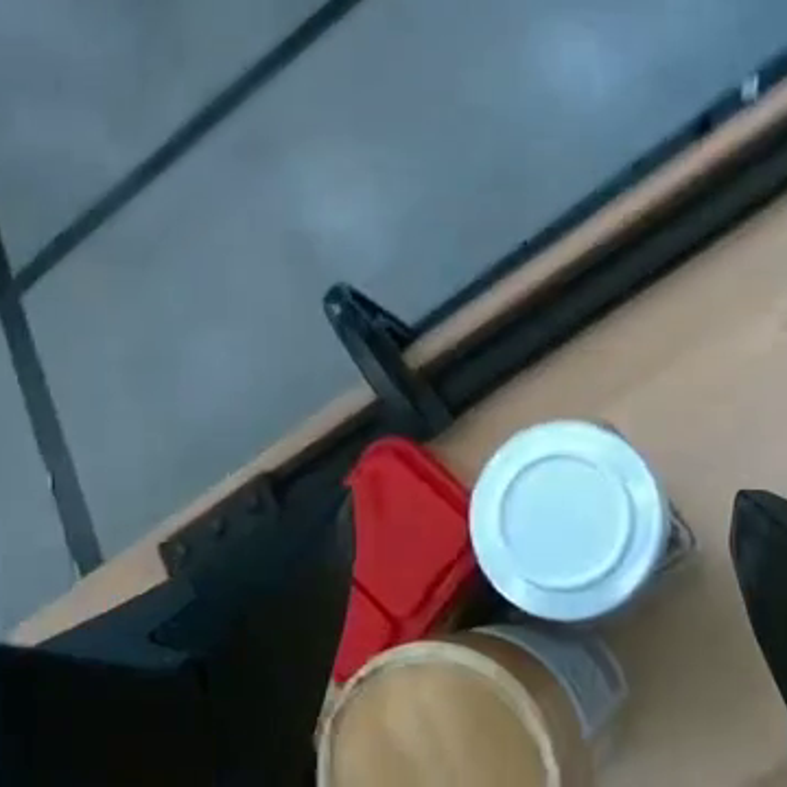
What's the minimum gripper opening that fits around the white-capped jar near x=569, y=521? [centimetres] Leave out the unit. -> 4.4
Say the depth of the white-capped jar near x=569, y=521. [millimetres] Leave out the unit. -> 157
